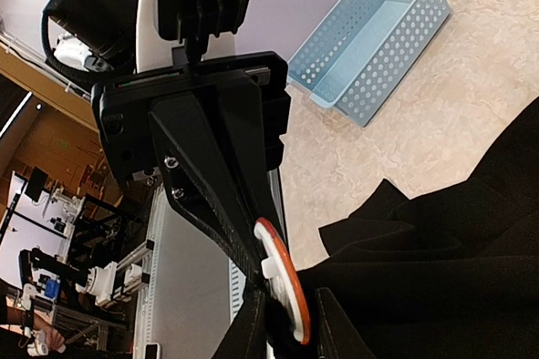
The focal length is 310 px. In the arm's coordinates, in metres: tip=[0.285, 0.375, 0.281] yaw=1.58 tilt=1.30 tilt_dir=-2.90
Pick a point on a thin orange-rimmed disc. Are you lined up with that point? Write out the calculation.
Thin orange-rimmed disc: at (295, 285)
Going straight down, the gripper lands at: (455, 333)
Offset right in the picture ≈ 0.013 m (measured parallel to the ground, though from here the point appears left of the landing spot)
Offset up in the picture ≈ 0.000 m
Picture right, in the arm's axes = (cos(yaw), sin(yaw)) = (cos(1.58), sin(1.58)) = (-0.009, 1.000)
Picture up, in the arm's axes = (-sin(yaw), cos(yaw)) = (-1.000, -0.009)
Move = offset right × picture right + offset up × picture up = 0.013 × (-0.009, 1.000) + 0.000 × (-1.000, -0.009) = (0.000, 0.013) m
New position = tip + move = (0.285, 0.375) + (0.000, 0.013) = (0.285, 0.388) m
Distance to move = √(0.000² + 0.013²) = 0.013 m
Lined up (within 0.02 m)? 0.013 < 0.02, so yes
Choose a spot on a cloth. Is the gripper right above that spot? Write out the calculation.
Cloth: at (492, 245)
Going straight down, the gripper lands at: (455, 333)
Offset right in the picture ≈ 0.063 m
Offset up in the picture ≈ 0.072 m
Picture right, in the arm's axes = (cos(yaw), sin(yaw)) = (cos(1.58), sin(1.58)) = (-0.009, 1.000)
Picture up, in the arm's axes = (-sin(yaw), cos(yaw)) = (-1.000, -0.009)
Move = offset right × picture right + offset up × picture up = 0.063 × (-0.009, 1.000) + 0.072 × (-1.000, -0.009) = (-0.073, 0.062) m
New position = tip + move = (0.285, 0.375) + (-0.073, 0.062) = (0.212, 0.437) m
Distance to move = √((-0.073)² + 0.062²) = 0.096 m
Lined up (within 0.02 m)? 0.096 ≥ 0.02, so no
